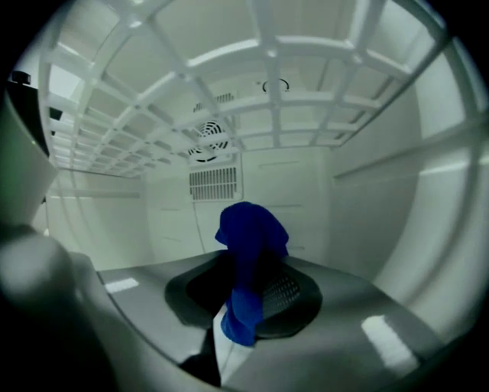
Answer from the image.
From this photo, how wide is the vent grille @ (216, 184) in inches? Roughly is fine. 2
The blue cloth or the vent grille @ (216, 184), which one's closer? blue cloth
